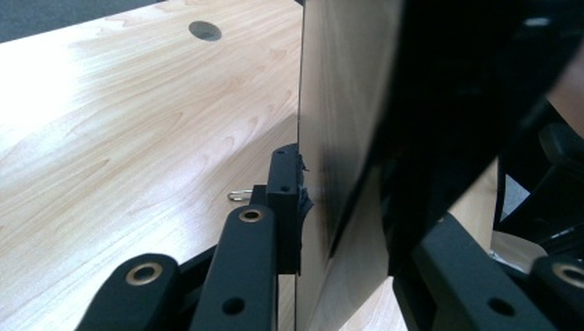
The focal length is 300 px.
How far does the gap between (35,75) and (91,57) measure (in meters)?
0.061

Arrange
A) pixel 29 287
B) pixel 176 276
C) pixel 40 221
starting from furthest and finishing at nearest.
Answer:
pixel 40 221 > pixel 29 287 > pixel 176 276

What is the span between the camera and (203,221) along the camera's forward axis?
28.7cm

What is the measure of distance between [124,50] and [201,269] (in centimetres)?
39.9

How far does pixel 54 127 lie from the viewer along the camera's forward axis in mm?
289

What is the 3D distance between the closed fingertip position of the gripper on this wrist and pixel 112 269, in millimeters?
216

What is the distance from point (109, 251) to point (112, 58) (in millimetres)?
243

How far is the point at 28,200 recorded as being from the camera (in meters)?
0.246

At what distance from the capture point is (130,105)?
33.3 centimetres

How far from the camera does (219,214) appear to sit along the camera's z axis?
297 millimetres

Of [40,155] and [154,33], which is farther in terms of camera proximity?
[154,33]

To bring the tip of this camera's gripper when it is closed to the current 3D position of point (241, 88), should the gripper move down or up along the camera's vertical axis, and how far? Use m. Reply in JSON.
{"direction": "up", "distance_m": 0.107}

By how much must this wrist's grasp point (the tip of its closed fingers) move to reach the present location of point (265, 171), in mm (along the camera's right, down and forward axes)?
(-41, 5, 233)

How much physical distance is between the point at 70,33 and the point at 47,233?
0.260m

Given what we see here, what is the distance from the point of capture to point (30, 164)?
0.860 ft

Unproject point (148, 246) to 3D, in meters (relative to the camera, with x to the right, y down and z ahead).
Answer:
(-0.125, 0.070, 0.258)

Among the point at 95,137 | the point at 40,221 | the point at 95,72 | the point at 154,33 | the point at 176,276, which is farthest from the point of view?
the point at 154,33

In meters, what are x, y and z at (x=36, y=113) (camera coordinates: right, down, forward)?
(-0.250, -0.051, 0.290)

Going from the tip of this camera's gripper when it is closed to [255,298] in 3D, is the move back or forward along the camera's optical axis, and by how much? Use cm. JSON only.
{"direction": "back", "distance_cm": 5.9}

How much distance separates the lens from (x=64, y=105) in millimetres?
305

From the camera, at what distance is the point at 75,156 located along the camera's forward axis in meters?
0.280

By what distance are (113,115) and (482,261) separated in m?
0.354

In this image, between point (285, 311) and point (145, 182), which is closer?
point (285, 311)

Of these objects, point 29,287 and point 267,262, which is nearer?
point 267,262

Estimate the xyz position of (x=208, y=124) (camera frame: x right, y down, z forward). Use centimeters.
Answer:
(-9.9, -4.8, 35.5)

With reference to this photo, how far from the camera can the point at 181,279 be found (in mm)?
63
